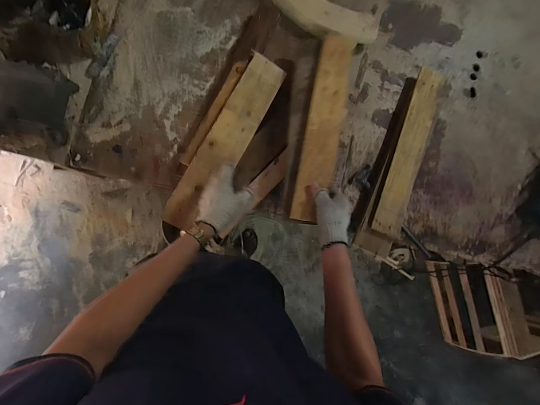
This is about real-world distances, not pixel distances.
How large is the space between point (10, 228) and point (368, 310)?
185.0 centimetres

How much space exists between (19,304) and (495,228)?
6.451ft

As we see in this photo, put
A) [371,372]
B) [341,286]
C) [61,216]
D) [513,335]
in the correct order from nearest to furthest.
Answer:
[371,372]
[341,286]
[513,335]
[61,216]

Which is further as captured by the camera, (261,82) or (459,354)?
(459,354)

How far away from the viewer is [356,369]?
0.385 m

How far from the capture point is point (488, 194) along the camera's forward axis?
27.57 inches

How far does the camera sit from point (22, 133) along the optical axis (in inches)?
23.58

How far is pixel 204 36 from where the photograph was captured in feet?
2.204

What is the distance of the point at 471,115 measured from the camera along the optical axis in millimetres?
731

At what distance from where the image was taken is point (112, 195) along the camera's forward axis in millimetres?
1296

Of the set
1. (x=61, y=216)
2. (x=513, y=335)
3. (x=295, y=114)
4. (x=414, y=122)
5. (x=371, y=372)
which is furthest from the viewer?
(x=61, y=216)

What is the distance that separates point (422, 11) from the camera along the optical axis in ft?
2.388

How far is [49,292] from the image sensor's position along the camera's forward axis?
1214 millimetres

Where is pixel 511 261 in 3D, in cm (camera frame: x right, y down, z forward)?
(67.2, 16.4, 69.0)

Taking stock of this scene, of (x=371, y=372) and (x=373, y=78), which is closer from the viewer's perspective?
(x=371, y=372)

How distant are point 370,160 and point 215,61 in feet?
1.648

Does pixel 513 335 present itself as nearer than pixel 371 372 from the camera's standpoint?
No

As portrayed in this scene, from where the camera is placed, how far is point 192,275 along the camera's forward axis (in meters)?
0.478

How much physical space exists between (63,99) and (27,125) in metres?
0.107

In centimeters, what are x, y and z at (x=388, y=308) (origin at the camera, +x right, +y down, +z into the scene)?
(63.6, 57.2, 133.3)

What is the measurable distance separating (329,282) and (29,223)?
1.545 m

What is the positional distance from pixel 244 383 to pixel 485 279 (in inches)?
55.76

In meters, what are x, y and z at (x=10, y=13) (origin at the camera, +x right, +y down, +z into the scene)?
(-0.615, -0.446, 0.587)
